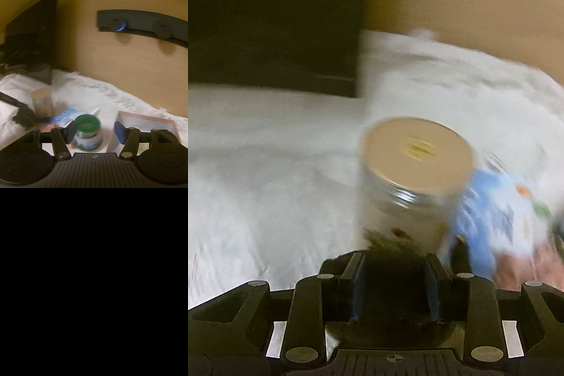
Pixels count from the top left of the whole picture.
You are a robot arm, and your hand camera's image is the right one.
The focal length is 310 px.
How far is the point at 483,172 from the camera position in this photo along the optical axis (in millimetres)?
301

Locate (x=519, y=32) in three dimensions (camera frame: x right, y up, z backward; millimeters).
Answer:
(163, 182, -306)

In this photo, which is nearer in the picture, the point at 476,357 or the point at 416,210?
the point at 476,357

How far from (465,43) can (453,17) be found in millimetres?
34

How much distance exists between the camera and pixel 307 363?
0.197 feet

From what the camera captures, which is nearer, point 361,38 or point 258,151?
point 361,38

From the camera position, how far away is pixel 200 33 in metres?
0.21

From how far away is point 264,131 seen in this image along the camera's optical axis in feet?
0.94

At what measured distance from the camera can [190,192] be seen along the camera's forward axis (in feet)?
0.69

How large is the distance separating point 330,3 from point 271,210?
0.525 feet

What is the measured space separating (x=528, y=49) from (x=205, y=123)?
0.36m

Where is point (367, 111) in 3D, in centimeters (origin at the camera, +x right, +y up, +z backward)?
(-0.9, 7.4, -30.0)

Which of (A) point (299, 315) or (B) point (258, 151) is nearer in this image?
(A) point (299, 315)

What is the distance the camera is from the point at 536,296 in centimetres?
7.9

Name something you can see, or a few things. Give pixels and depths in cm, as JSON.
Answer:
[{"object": "blue packet", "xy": [494, 221], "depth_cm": 27.2}, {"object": "tan-lidded jar", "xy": [414, 179], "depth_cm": 17.0}]

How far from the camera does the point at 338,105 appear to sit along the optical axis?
0.962 feet

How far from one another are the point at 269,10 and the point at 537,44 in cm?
29.6

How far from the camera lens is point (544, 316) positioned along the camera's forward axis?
7.0 centimetres
